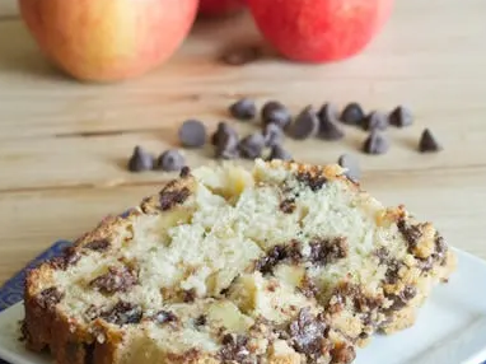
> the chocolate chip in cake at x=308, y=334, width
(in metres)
0.013 meters
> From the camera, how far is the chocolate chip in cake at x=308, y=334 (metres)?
0.522 meters
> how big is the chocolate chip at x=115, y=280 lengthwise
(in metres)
0.013 meters
